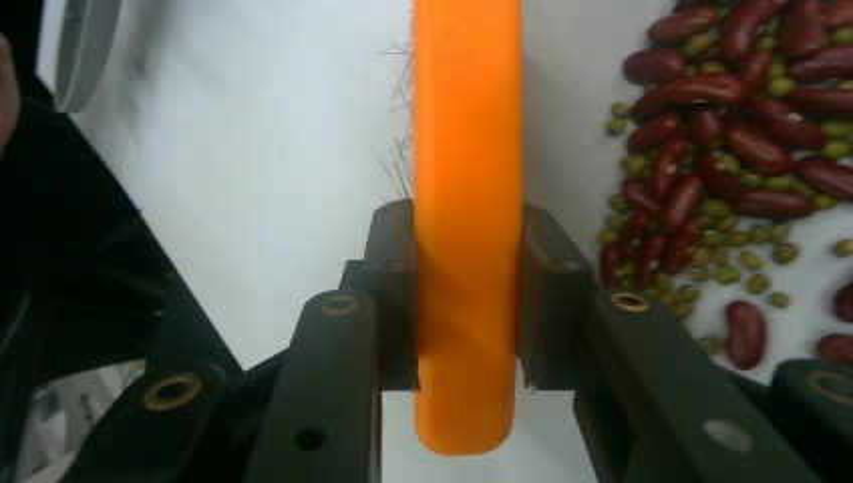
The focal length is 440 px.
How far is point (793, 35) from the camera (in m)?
0.098
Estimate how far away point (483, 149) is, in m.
0.073
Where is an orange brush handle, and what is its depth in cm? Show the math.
Pixel: (465, 29)
Edges: (415, 227), (520, 227)
Apparent span = 520 − 415 = 105 px
Actual span ≈ 1.8 cm
Depth = focal length × actual span ÷ apparent span = 440 × 1.8 ÷ 105 = 7.5 cm
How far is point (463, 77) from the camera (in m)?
0.072
